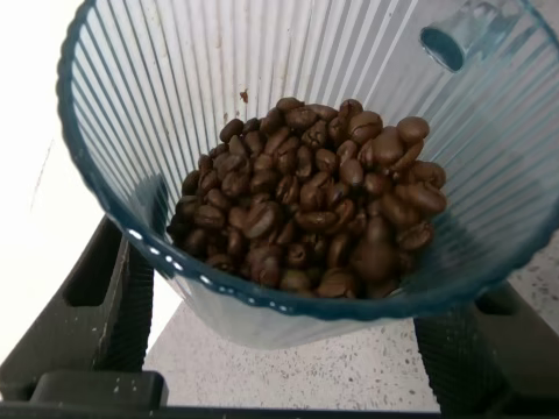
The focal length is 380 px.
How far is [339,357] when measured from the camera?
28.1 cm

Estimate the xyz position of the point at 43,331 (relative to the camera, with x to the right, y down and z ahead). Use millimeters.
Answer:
(-45, 23, 68)

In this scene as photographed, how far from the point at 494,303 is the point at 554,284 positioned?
0.132 meters

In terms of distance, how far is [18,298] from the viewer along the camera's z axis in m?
0.431

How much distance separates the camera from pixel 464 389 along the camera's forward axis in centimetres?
8.5

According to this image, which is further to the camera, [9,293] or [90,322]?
[9,293]

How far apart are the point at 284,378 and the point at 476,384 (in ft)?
0.878

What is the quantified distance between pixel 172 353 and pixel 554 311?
0.464m

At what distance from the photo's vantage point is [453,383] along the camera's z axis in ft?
0.293

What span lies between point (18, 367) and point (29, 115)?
0.331 metres

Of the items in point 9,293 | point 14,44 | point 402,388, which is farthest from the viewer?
point 9,293

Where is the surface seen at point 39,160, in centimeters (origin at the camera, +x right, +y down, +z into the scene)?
(-23.4, -4.8, 34.4)

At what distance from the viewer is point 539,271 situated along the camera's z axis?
194 millimetres

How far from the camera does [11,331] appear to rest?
1.498 ft

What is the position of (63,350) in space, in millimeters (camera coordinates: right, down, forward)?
(-40, 26, 65)

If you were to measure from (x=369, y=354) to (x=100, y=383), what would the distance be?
231 millimetres

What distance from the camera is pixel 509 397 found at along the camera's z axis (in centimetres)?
7.1

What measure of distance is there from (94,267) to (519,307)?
0.307 feet

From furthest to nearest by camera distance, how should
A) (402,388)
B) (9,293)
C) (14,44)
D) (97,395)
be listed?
(9,293) > (14,44) > (402,388) > (97,395)

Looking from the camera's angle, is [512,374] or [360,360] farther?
[360,360]

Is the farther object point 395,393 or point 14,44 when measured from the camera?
point 14,44

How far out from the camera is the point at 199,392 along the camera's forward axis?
1.419 ft

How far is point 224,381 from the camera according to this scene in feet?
1.300
